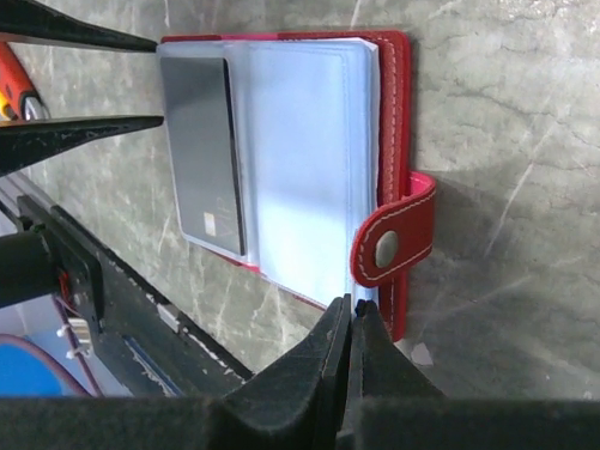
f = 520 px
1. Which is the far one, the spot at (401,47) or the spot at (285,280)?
the spot at (285,280)
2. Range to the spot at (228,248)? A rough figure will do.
250 mm
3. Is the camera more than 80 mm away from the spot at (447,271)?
yes
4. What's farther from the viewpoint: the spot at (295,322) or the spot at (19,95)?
the spot at (19,95)
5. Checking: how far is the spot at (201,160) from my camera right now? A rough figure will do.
248 mm
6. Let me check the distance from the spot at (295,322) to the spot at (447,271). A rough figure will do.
96 mm
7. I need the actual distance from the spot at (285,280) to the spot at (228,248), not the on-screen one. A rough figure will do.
43 mm
